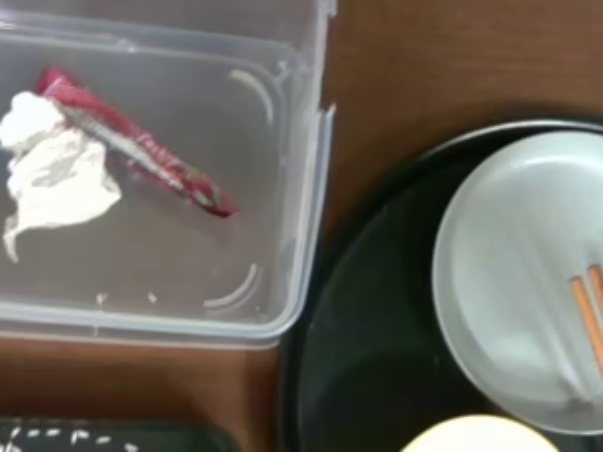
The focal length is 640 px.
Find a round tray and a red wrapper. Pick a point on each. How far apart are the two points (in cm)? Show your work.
Round tray: pixel (374, 384), depth ≈ 39.0 cm
Red wrapper: pixel (95, 116), depth ≈ 35.3 cm
Gap in the image plane ≈ 22.0 cm
Depth gap = 39.0 - 35.3 = 3.7 cm
Straight-line distance = sqrt(gap in the image plane^2 + depth gap^2) = sqrt(22.0^2 + 3.7^2) = 22.3 cm
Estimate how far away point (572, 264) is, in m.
0.409
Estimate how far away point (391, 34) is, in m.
0.418
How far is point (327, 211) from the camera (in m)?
0.400
